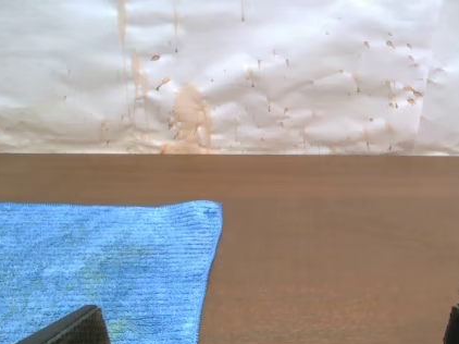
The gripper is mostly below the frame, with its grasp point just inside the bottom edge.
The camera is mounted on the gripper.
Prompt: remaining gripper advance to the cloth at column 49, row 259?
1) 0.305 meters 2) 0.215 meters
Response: 2

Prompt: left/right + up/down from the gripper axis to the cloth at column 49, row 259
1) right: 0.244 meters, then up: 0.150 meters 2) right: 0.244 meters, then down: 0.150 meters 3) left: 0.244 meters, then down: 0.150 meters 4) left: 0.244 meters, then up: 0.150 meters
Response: 3

